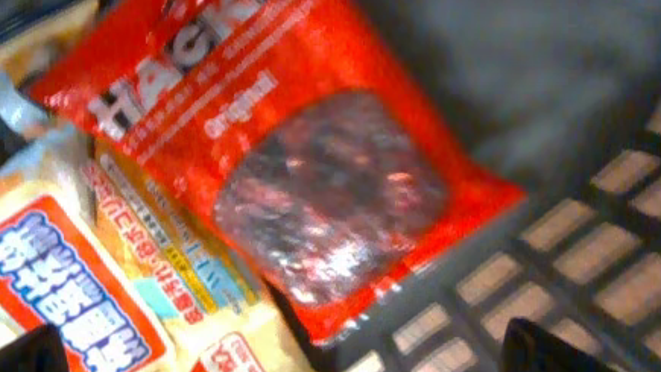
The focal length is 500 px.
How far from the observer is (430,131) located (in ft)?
0.652

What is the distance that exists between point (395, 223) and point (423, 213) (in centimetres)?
1.2

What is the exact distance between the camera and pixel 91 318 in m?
0.197

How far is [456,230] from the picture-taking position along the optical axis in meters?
0.212

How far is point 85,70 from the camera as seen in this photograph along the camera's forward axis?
0.555ft

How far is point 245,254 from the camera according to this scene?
199mm

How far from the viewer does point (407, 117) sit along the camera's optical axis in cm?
19.3

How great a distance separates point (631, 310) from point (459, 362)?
0.203ft

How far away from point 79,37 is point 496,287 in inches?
7.50

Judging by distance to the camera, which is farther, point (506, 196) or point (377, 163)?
point (506, 196)

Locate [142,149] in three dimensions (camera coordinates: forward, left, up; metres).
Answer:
(0.177, 0.070, 0.014)

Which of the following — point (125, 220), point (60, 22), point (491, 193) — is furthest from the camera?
point (491, 193)

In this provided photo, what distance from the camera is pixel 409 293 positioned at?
0.240m

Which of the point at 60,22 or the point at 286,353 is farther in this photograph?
the point at 286,353

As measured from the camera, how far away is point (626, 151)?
217mm

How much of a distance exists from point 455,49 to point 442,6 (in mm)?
18

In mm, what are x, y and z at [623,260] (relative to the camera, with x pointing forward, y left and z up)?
(187, -105, -27)

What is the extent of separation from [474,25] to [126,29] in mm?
140

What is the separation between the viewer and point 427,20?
0.678 feet

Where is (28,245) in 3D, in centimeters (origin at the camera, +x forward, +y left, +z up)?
(18.0, 11.7, -2.3)

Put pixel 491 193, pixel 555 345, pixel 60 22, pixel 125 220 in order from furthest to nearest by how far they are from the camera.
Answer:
pixel 491 193 > pixel 125 220 > pixel 60 22 > pixel 555 345

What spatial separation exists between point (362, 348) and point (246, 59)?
14.4 centimetres

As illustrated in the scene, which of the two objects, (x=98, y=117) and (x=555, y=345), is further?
(x=98, y=117)
